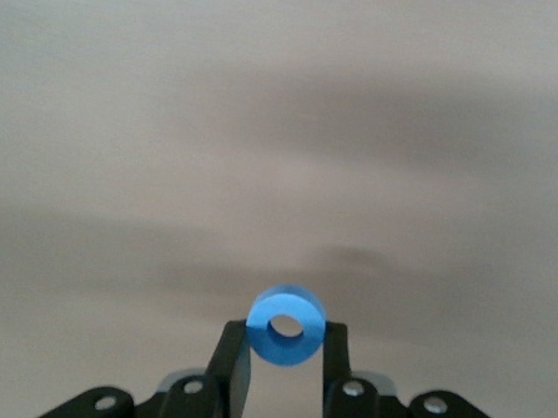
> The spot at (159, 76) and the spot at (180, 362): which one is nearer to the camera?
The spot at (159, 76)
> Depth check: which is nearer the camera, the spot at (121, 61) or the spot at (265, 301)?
The spot at (265, 301)
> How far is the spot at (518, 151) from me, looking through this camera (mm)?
~193 millimeters
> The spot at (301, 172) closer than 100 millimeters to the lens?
No
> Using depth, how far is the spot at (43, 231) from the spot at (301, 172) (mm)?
~115 millimeters
